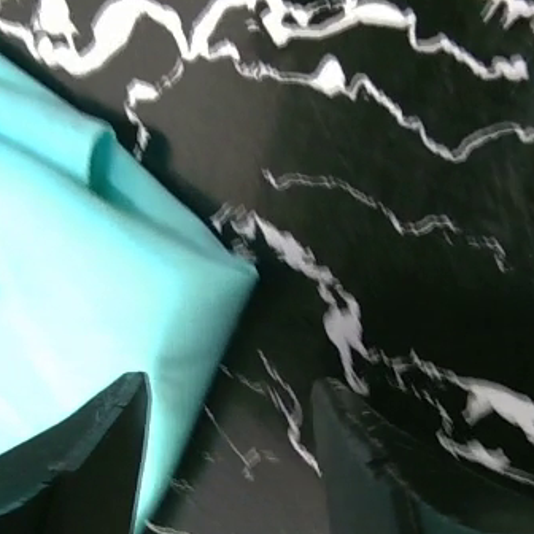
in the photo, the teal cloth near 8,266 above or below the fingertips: Above.
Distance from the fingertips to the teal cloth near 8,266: 7.8 centimetres.
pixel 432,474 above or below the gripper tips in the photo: Below.
